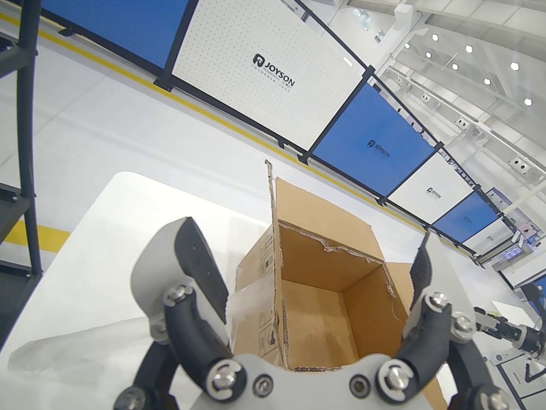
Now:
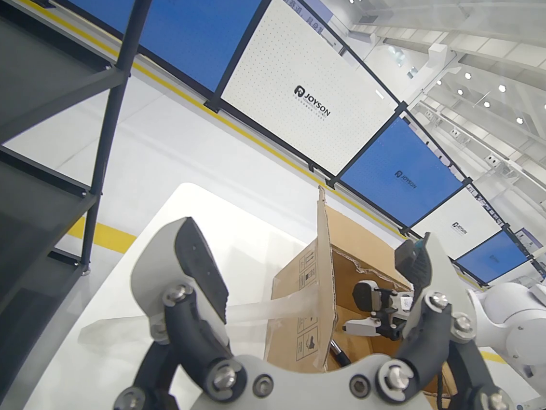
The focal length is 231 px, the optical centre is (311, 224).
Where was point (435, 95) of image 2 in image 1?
[404, 60]
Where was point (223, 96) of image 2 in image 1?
[174, 72]
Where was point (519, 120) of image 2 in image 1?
[486, 81]
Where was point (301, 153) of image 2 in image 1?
[268, 129]
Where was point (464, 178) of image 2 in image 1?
[436, 143]
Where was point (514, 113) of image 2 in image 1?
[482, 74]
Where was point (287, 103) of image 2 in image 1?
[246, 75]
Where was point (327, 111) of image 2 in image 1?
[291, 81]
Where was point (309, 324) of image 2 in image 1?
[269, 317]
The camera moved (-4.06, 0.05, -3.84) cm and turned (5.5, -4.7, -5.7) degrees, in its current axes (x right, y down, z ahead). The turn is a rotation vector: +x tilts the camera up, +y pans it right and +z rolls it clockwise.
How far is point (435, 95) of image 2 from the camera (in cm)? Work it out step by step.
In image 1: (404, 60)
Lens distortion: too large to triangulate
Estimated depth ≈ 606.4 cm
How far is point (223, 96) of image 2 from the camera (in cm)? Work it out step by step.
In image 1: (174, 72)
Lens distortion: too large to triangulate
Estimated depth ≈ 208.5 cm
